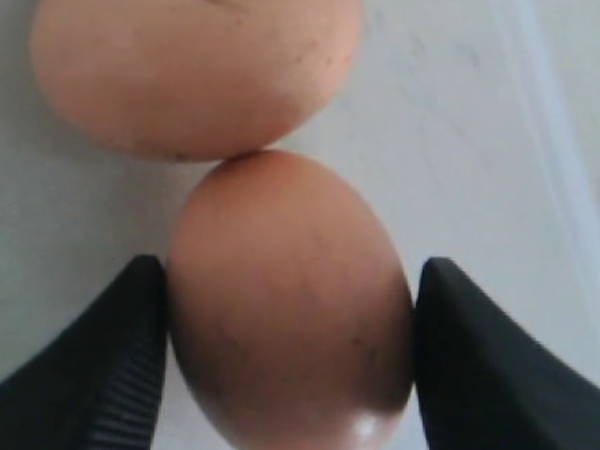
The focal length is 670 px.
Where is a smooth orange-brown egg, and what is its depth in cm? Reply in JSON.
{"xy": [287, 320], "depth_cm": 9.2}
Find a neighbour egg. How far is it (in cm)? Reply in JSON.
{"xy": [197, 29], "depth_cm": 9.1}
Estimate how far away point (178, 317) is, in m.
0.102
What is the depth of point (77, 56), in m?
0.094
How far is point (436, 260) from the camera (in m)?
0.117
